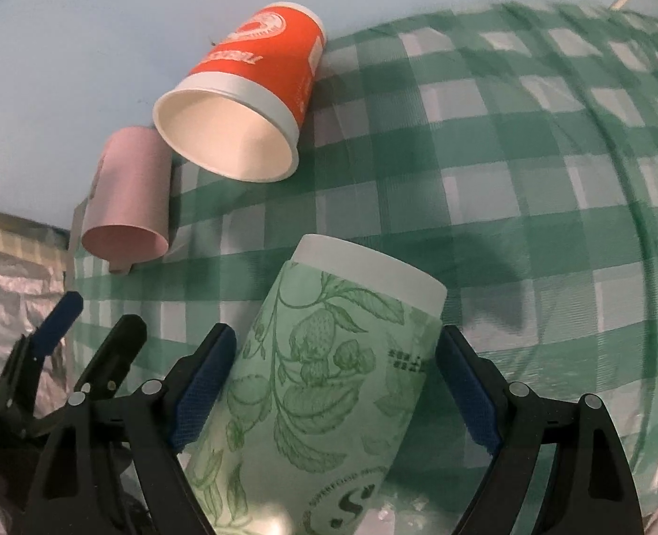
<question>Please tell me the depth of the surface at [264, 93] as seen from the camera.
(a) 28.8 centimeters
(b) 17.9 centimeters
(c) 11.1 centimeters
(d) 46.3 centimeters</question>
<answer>c</answer>
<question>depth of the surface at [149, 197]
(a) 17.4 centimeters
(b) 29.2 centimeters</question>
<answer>a</answer>
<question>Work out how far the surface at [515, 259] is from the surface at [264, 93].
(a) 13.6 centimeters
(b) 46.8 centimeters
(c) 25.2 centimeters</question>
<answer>a</answer>
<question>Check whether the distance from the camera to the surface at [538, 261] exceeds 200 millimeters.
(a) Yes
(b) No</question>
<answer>b</answer>
